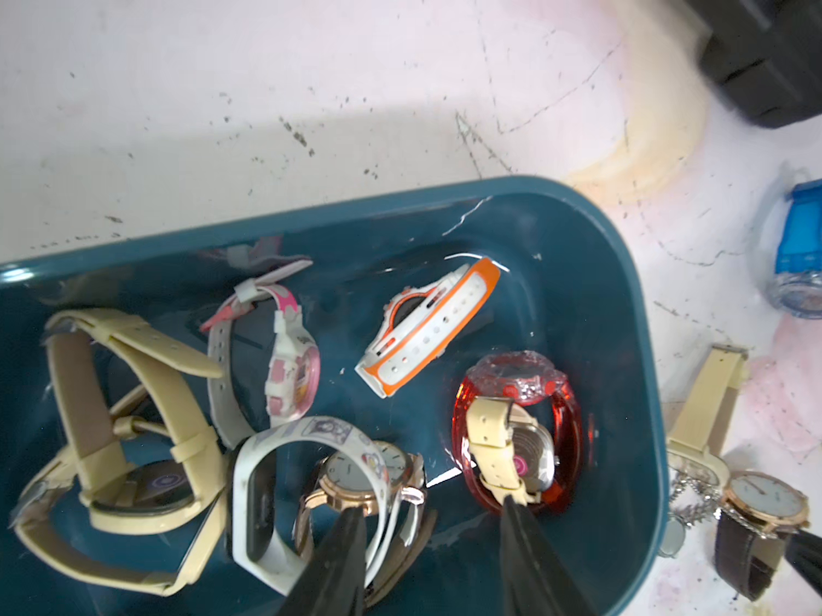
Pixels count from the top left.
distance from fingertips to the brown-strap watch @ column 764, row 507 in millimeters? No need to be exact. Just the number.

240

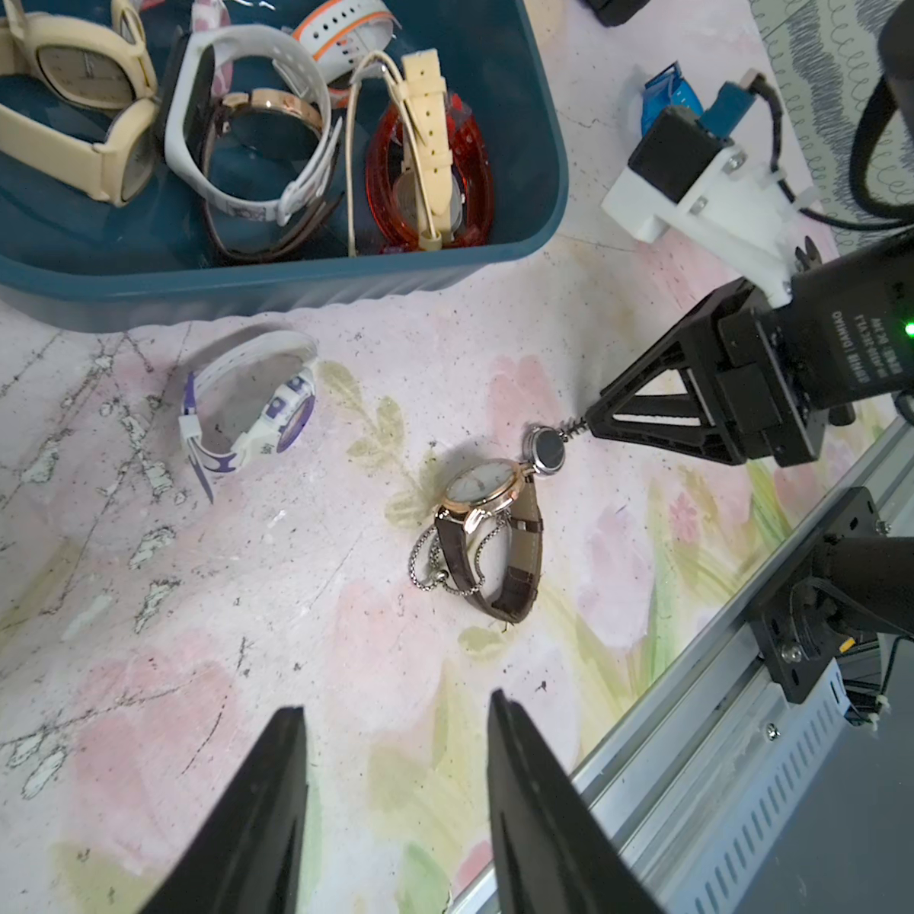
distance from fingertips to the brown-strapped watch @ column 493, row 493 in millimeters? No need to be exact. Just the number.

154

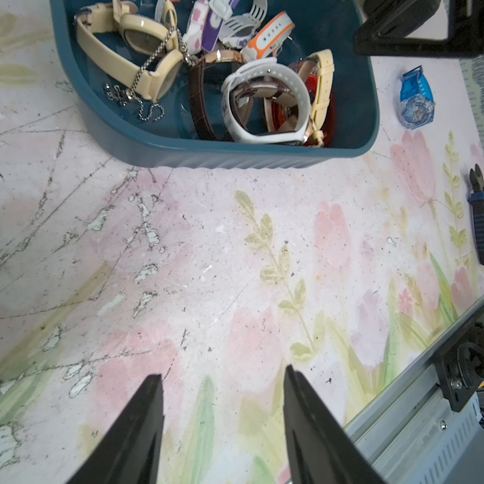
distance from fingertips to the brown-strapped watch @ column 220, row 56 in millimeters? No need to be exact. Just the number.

207

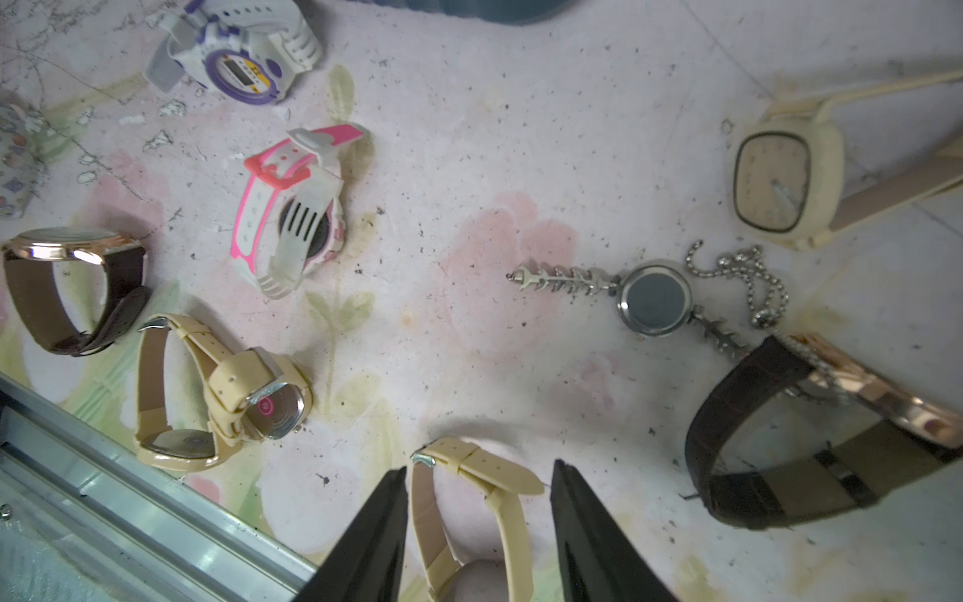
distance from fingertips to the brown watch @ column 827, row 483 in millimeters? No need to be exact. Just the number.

117

